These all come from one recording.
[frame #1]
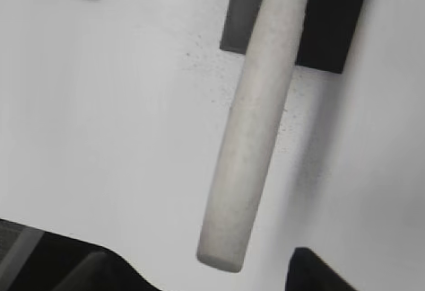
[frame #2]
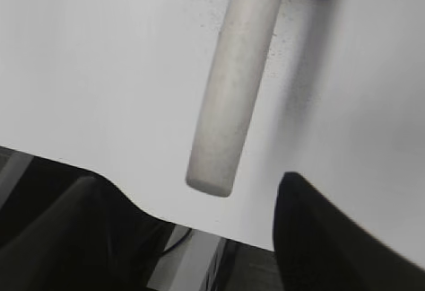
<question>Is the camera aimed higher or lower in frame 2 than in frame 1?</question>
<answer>lower</answer>
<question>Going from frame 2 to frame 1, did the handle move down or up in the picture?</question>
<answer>down</answer>
